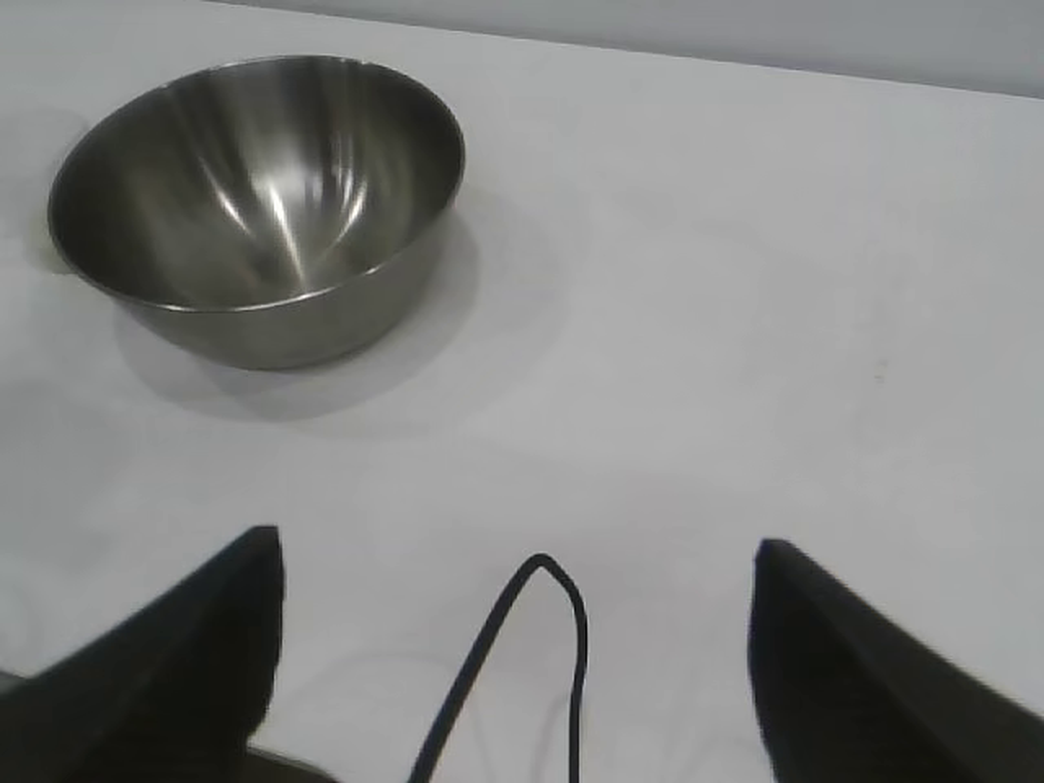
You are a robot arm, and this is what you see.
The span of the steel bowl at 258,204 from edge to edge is 20.2 centimetres.
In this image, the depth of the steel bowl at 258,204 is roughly 52.4 centimetres.
